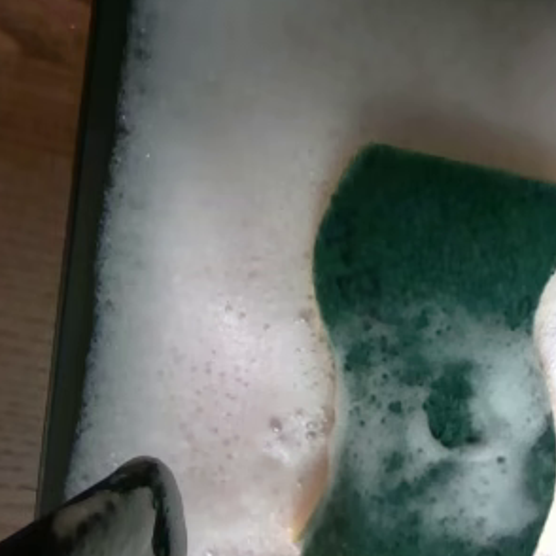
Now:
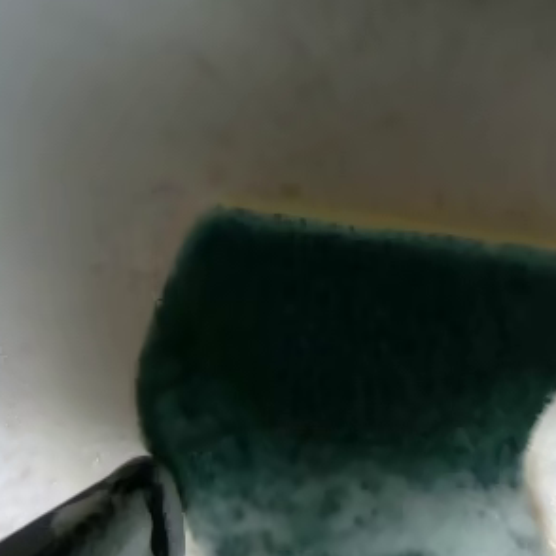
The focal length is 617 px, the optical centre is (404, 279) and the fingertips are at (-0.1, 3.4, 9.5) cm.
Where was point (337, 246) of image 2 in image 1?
[440, 166]
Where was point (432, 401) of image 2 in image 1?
[485, 262]
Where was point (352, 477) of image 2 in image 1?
[437, 304]
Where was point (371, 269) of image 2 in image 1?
[455, 181]
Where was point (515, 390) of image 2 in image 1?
[533, 262]
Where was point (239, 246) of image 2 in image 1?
[386, 163]
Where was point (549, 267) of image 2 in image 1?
[554, 188]
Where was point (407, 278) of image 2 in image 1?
[474, 188]
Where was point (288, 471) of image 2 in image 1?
[401, 297]
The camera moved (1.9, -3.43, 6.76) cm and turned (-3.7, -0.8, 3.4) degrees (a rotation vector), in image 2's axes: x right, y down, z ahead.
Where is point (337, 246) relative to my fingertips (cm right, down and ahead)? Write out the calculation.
In image 1: (440, 166)
Lens distortion: small
With the camera's turn undone = (440, 166) rotated by (3.7, 0.8, -3.4) degrees = (441, 122)
Shift in y = 122 - 246 = -124 px
Pixels from centre = 122 - 279 = -157 px
Depth = (focal length · move down - pixels from centre · move ahead) / shift = (617 · (-3.43) - (-157) · 6.76) / (-124) = (-2116.31 - (-1061.32)) / (-124) = -1054.99 / (-124) = 8.5 cm
Right of the camera = (x - centre x) · depth / focal length = (337 - 404) · 8.5 / 617 = -0.9 cm
Down from the camera = (y - centre y) · depth / focal length = (246 - 279) · 8.5 / 617 = -0.5 cm
From the fingertips = (right, down, depth) - fingertips = (-0.9, -0.5, 8.5) - (-0.1, 3.4, 9.5) = (-0.8, -3.9, -1.0) cm
Between the fingers? no
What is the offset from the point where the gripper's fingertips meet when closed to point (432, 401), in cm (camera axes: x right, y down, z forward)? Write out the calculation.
In image 1: (485, 262)
Lens distortion: small
With the camera's turn undone = (485, 262) rotated by (3.7, 0.8, -3.4) degrees = (492, 217)
Shift in y = 217 - 401 = -184 px
Pixels from centre = 217 - 279 = -62 px
Depth = (focal length · move down - pixels from centre · move ahead) / shift = (617 · (-3.43) - (-62) · 6.76) / (-184) = (-2116.31 - (-419.12)) / (-184) = -1697.19 / (-184) = 9.2 cm
Right of the camera = (x - centre x) · depth / focal length = (432 - 404) · 9.2 / 617 = 0.4 cm
Down from the camera = (y - centre y) · depth / focal length = (401 - 279) · 9.2 / 617 = 1.8 cm
From the fingertips = (right, down, depth) - fingertips = (0.4, 1.8, 9.2) - (-0.1, 3.4, 9.5) = (0.5, -1.6, -0.3) cm
Between the fingers? maybe
